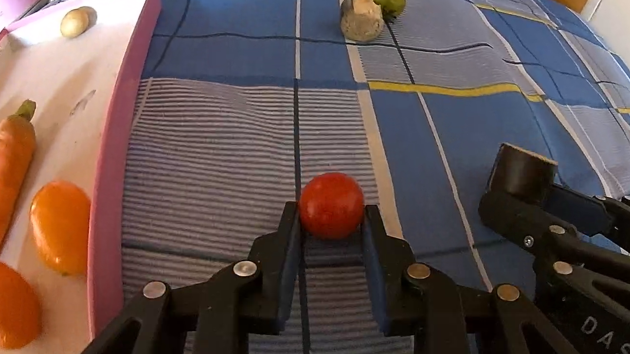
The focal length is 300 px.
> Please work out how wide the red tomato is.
I'd estimate 2.5 cm.
